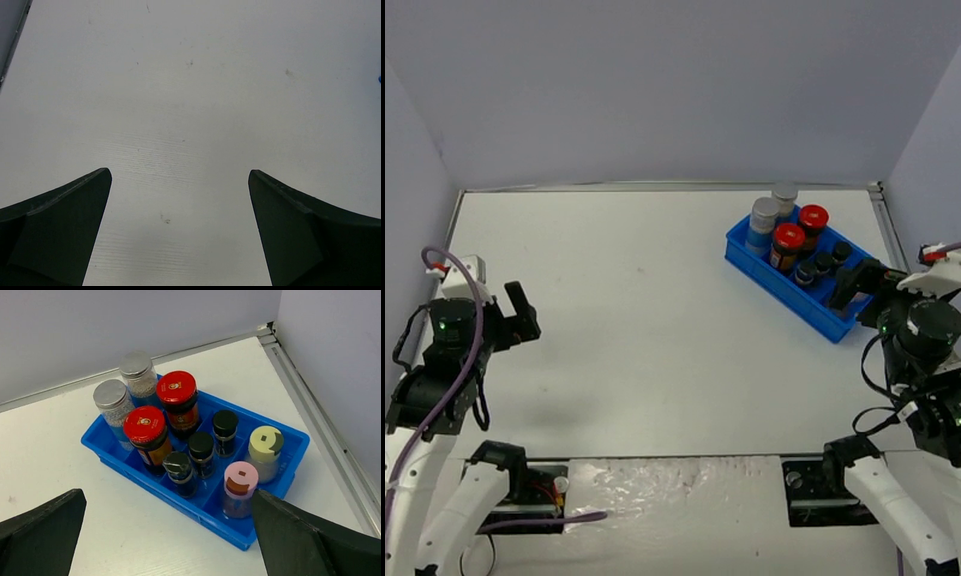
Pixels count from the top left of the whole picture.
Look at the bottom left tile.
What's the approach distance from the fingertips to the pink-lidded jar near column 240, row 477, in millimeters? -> About 148 mm.
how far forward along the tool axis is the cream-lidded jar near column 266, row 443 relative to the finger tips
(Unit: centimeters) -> About 19.5 cm.
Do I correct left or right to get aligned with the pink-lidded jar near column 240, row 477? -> Right.
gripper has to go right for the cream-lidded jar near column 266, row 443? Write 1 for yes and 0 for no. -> 1
